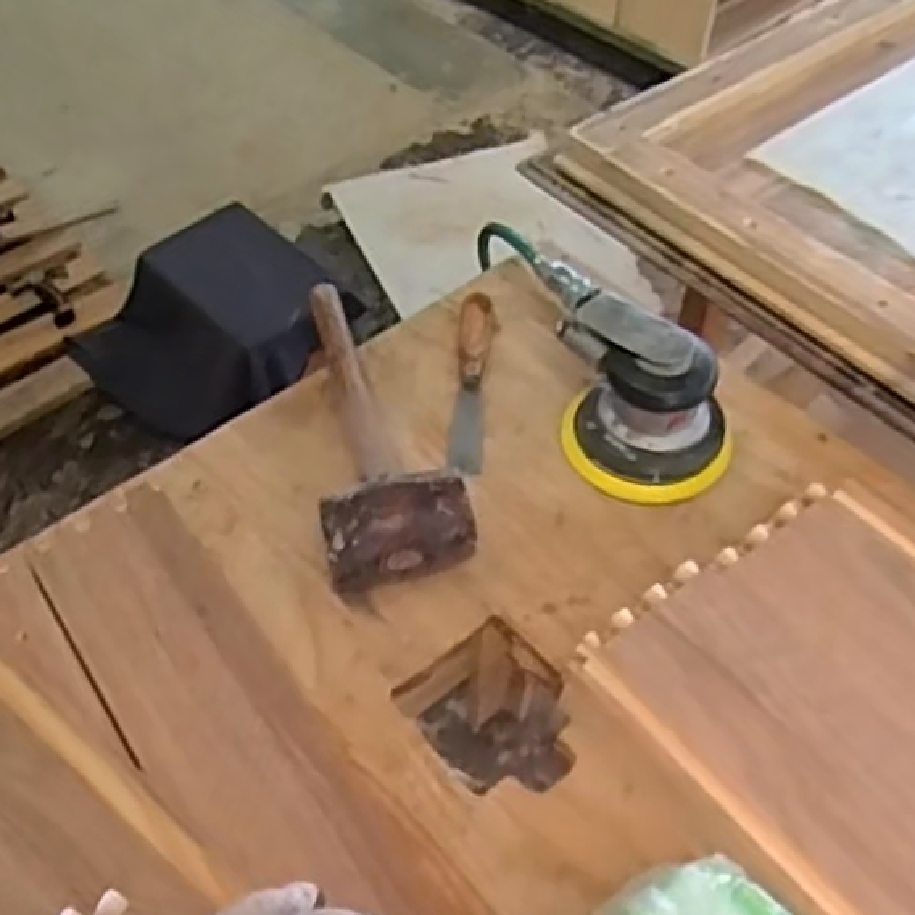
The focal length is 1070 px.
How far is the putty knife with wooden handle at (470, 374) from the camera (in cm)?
79.9
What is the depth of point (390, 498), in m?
0.724
